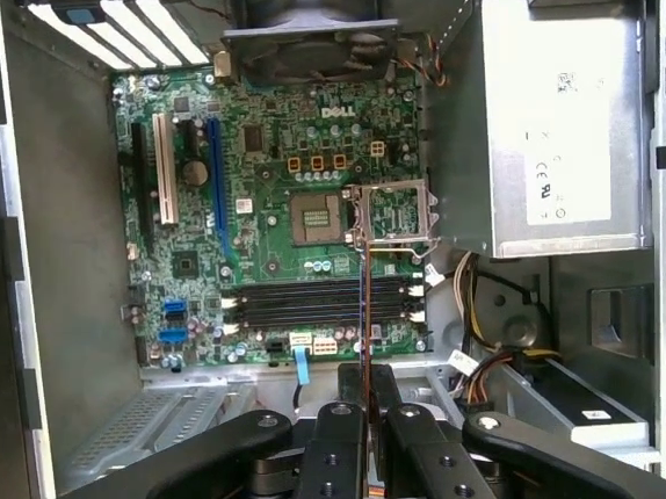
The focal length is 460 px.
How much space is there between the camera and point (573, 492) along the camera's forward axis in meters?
0.09

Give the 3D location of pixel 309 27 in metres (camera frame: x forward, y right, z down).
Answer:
(0.227, -0.012, -0.110)

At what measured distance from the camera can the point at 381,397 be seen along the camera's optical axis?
136 millimetres

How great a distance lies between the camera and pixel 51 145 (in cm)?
29.2

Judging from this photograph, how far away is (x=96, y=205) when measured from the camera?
341mm

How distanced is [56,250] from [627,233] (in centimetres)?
33.1

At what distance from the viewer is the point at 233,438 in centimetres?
10.1

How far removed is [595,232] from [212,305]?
282 mm

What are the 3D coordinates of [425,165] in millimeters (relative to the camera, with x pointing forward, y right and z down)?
(379, 76, -69)

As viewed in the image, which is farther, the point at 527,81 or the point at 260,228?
the point at 260,228

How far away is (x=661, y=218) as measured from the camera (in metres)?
0.22

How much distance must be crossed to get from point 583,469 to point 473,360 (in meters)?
0.31

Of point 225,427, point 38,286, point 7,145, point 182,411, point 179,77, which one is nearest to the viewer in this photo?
point 225,427

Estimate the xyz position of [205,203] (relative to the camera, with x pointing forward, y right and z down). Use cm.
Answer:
(37.5, -10.4, -3.7)

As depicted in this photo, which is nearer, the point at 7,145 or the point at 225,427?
the point at 225,427

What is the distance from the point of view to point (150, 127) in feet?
1.21

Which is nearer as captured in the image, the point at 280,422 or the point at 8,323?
the point at 280,422

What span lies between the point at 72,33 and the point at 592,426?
0.39m

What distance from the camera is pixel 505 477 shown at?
100 mm

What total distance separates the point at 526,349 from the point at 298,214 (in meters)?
0.21

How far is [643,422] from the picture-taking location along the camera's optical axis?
0.780 feet

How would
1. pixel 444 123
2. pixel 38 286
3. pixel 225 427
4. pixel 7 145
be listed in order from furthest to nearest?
pixel 444 123
pixel 38 286
pixel 7 145
pixel 225 427

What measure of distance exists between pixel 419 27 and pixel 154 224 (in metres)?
0.25
